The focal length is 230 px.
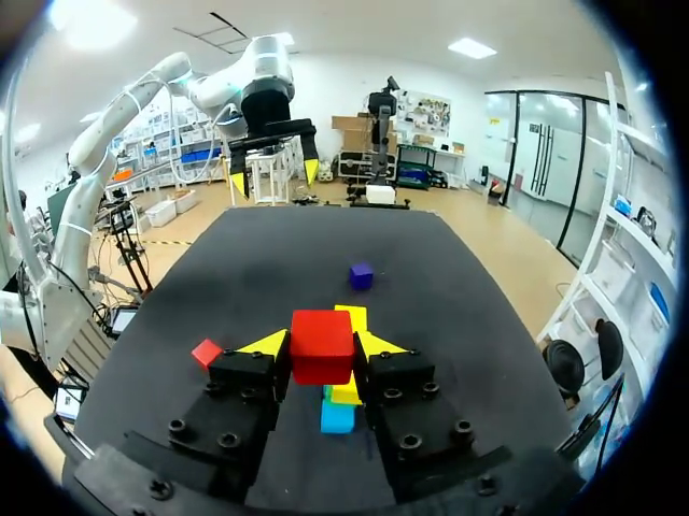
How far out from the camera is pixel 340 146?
392.5 centimetres

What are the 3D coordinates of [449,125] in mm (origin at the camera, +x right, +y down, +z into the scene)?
(2421, -2514, 3610)

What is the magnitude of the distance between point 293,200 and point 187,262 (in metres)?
2.703

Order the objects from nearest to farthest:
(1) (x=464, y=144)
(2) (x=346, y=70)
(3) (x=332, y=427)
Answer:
1. (3) (x=332, y=427)
2. (2) (x=346, y=70)
3. (1) (x=464, y=144)

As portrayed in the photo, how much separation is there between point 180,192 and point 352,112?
10.647ft

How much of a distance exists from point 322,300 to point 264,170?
3379 mm

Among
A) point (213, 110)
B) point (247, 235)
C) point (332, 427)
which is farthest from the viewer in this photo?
point (247, 235)

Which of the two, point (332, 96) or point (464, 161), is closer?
point (332, 96)

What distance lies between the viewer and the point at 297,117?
3.655 metres

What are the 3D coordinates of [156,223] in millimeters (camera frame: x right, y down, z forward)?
(-2200, -342, 2281)

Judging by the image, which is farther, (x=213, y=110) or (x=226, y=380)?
(x=213, y=110)

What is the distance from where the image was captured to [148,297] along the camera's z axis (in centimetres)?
32.0

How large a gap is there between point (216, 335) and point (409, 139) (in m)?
4.567

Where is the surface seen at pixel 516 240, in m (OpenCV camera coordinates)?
(2.381, -0.121, 2.172)

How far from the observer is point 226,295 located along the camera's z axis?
34.8 cm

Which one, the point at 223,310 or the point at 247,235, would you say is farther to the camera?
the point at 247,235

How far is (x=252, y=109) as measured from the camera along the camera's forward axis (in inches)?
10.26

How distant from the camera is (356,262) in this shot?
17.29 inches

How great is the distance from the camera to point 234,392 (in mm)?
59

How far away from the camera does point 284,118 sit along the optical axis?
304 millimetres

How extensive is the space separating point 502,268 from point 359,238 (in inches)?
76.89

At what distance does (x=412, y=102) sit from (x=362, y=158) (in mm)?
1728

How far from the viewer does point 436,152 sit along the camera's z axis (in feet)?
11.882
